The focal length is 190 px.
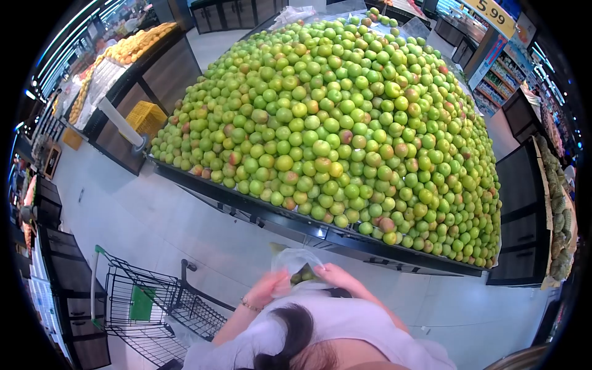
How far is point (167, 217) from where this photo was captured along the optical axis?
4.541 ft

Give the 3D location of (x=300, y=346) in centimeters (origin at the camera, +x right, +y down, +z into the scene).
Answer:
(0.2, 17.6, 16.3)

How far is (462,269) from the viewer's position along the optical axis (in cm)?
46.0

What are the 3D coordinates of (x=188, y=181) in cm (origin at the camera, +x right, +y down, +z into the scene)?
(-42.2, -3.8, 63.3)

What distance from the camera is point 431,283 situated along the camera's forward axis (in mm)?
1122

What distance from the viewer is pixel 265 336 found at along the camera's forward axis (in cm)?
18.6

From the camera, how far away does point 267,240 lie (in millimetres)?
1337

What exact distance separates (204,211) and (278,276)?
3.899 ft

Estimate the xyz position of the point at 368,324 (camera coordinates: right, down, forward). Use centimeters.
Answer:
(9.9, 19.0, 20.8)

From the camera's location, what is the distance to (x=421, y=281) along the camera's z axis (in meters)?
1.16

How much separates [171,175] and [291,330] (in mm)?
737

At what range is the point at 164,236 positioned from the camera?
1.35m

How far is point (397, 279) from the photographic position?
1.27 meters

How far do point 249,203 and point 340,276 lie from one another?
0.37 m

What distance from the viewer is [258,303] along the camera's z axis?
365 millimetres
